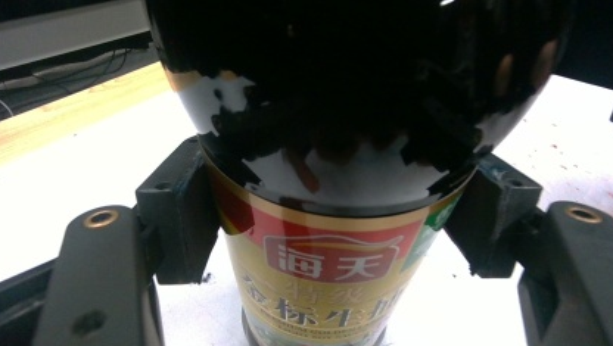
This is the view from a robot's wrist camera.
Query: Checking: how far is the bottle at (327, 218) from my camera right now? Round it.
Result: 3 inches from the camera.
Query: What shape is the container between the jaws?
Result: It is round and roughly cylindrical.
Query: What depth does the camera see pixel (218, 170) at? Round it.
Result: About 3 inches from the camera.
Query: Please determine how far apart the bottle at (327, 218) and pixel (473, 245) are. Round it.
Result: Somewhere around 2 inches.
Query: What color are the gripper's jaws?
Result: Dark gray or black
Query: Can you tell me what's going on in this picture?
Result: A dark bottle with a gold and red label printed with Chinese characters stands between the two jaws of a gripper, over a white surface.
